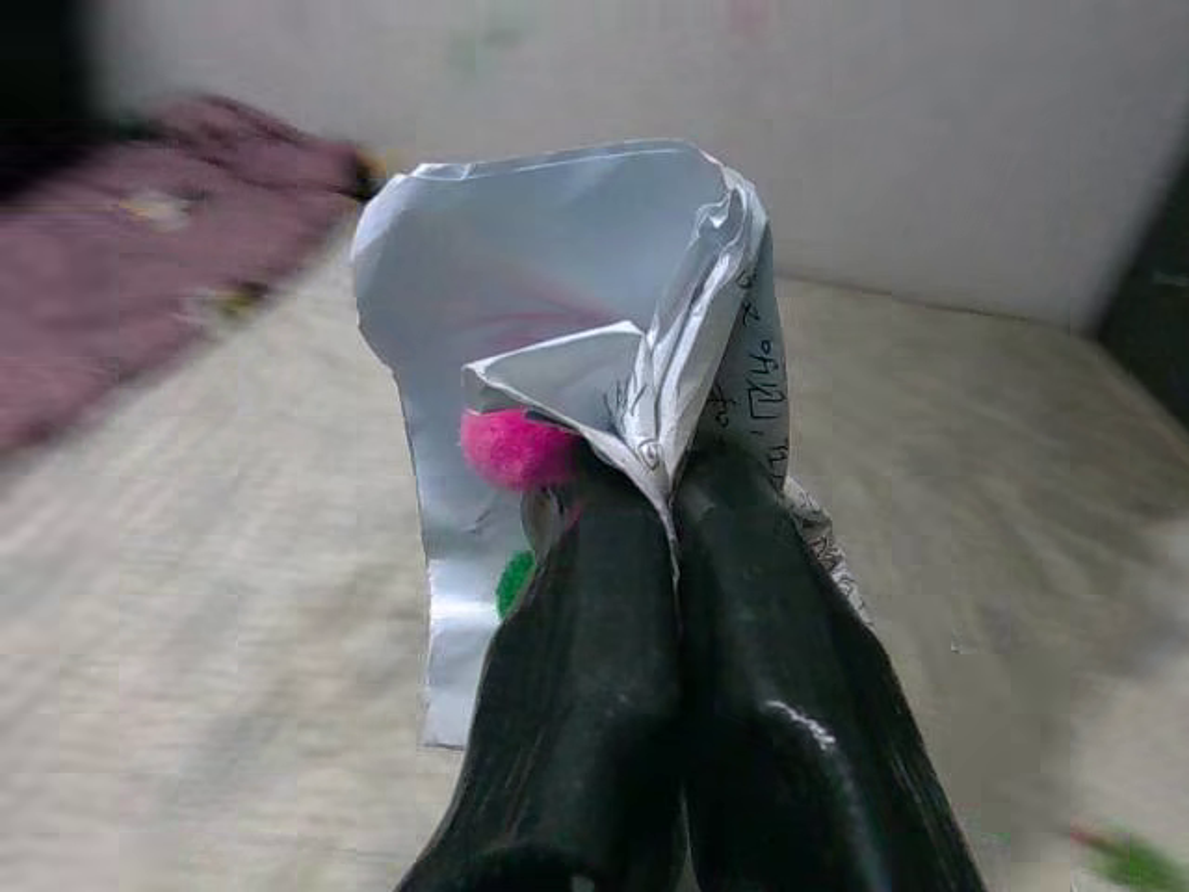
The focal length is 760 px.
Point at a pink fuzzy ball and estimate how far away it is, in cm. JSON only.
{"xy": [517, 454], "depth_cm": 10.1}
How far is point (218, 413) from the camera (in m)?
0.782
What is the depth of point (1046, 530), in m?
0.812
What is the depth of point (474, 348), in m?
0.110
